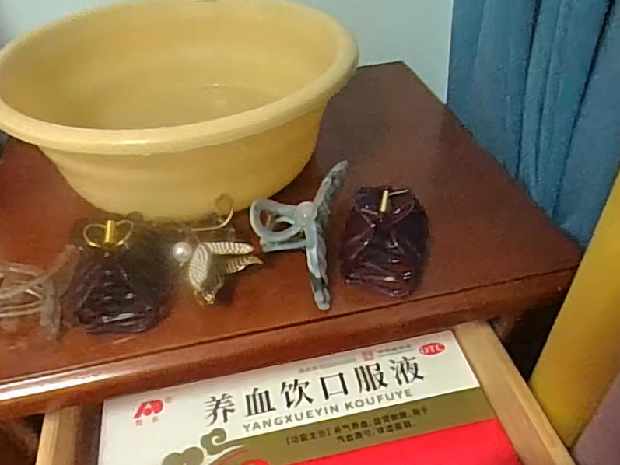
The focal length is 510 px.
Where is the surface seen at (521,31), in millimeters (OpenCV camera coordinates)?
(172, -163, 417)

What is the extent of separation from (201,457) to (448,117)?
0.437 m

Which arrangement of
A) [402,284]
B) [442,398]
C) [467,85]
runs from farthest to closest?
[467,85], [442,398], [402,284]

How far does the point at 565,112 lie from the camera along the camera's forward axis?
15.47 inches

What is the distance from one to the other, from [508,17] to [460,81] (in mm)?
117

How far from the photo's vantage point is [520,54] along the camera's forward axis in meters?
0.426

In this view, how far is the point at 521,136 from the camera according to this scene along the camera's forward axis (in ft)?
1.490

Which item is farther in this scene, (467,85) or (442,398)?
(467,85)

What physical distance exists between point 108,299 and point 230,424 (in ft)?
0.519

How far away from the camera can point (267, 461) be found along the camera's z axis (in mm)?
412

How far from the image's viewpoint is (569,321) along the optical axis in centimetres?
35.1

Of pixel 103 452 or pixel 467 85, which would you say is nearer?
pixel 103 452

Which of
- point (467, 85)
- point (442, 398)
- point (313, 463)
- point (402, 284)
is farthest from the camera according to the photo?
point (467, 85)

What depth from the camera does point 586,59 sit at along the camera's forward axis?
0.360 m

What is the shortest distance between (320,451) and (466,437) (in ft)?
0.389

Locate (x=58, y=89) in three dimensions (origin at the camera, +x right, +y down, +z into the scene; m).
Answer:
(-0.250, -0.142, 0.509)

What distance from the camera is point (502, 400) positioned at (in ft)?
1.408

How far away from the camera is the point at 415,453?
1.341ft

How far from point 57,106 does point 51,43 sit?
0.061 meters

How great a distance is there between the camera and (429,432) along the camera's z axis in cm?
41.8

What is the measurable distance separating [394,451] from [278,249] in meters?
0.187

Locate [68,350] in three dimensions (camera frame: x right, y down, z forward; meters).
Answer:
(-0.170, 0.083, 0.359)
